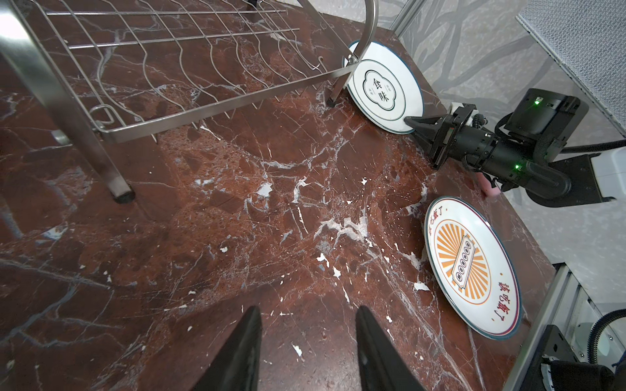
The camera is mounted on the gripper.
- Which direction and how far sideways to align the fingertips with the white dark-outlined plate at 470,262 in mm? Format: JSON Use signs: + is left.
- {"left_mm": -262}
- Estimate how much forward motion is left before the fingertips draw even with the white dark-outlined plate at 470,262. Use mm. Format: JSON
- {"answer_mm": 209}
